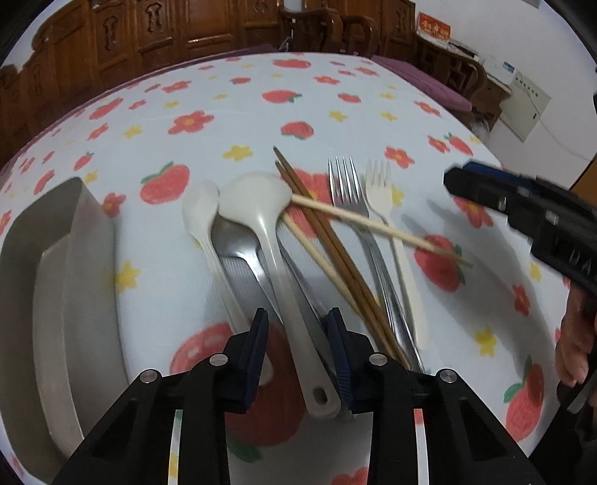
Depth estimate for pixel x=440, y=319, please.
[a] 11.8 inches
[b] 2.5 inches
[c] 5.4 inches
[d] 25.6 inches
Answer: c
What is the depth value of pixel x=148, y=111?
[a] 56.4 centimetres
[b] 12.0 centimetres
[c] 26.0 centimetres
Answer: c
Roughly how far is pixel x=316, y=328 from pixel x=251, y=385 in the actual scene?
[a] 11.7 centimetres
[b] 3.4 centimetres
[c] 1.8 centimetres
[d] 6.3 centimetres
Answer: d
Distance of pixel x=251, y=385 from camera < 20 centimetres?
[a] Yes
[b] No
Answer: a
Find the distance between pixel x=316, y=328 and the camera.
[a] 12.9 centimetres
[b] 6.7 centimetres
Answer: a
